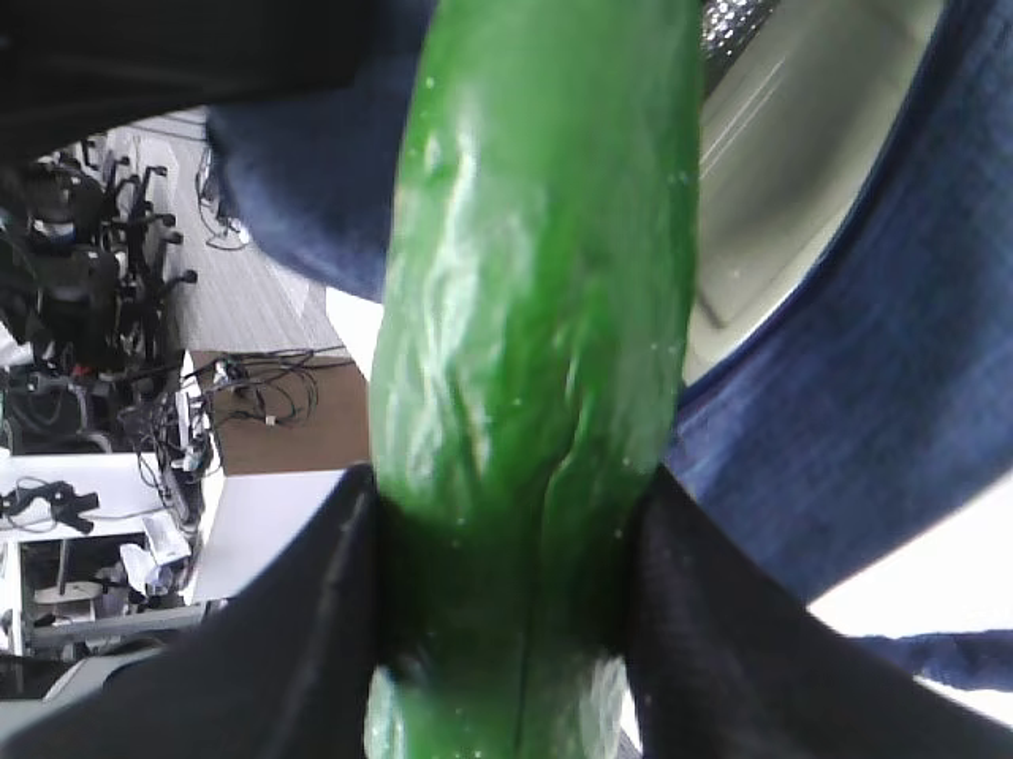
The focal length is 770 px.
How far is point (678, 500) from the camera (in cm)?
10.1
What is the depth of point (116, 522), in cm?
150.6
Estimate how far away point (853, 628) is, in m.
0.281
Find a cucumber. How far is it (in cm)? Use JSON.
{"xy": [540, 293], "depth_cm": 8.7}
